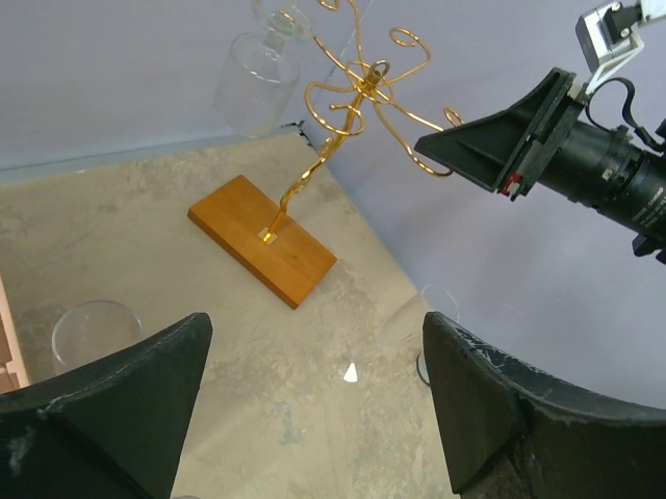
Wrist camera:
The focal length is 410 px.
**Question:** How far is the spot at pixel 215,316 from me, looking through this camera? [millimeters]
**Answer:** 539 mm

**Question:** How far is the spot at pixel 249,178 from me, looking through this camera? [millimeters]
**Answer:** 699 mm

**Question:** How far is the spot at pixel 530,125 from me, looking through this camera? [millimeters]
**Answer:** 294 mm

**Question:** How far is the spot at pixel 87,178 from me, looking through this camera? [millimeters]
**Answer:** 555 mm

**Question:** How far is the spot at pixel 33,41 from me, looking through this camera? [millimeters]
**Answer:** 420 mm

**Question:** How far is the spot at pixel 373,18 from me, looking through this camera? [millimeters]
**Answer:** 686 mm

